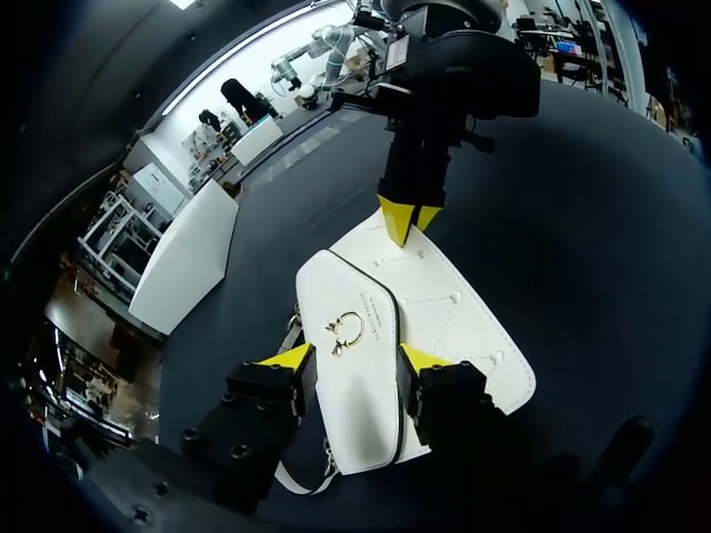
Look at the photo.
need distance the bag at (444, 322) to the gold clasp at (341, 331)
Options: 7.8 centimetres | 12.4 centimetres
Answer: 7.8 centimetres
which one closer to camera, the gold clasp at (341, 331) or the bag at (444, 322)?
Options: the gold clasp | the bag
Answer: the bag
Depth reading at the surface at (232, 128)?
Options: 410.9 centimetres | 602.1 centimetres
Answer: 410.9 centimetres
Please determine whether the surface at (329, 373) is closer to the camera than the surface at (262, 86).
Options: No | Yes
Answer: Yes
